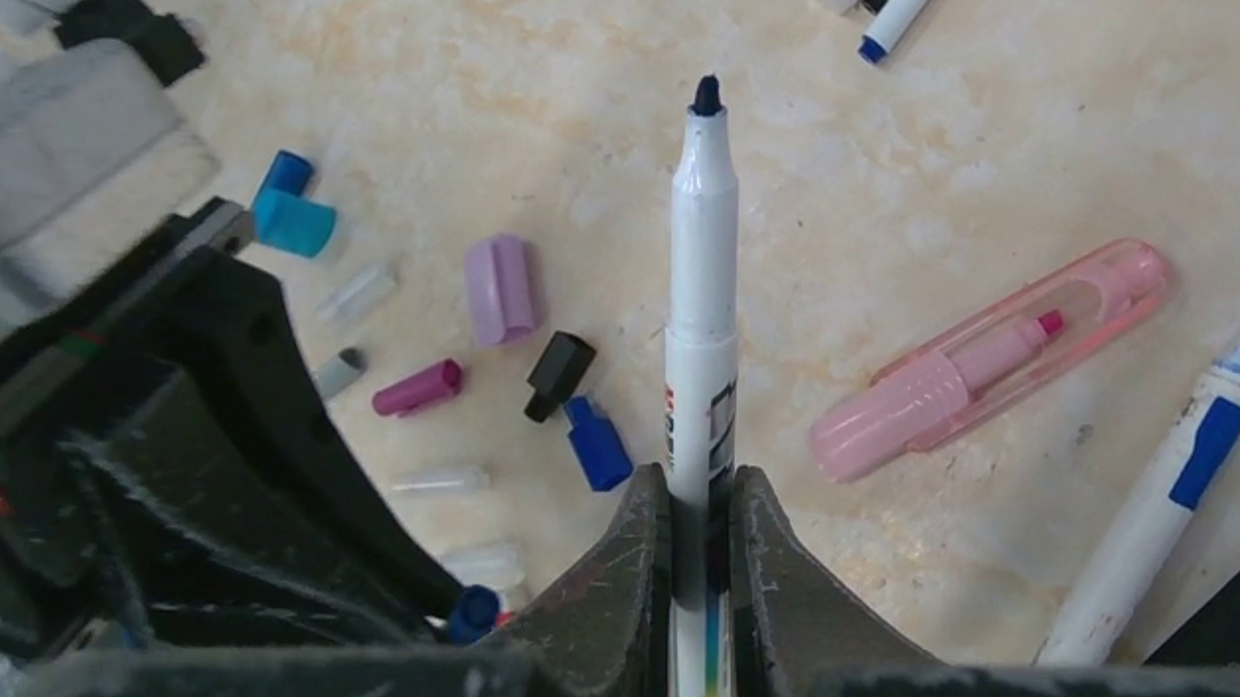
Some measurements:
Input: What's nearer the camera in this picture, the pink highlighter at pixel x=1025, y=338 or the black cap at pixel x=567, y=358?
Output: The pink highlighter
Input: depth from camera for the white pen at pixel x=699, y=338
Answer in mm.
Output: 110 mm
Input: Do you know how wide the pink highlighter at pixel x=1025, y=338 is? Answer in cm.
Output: 2.6 cm
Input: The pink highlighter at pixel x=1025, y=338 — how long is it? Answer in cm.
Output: 10.8 cm
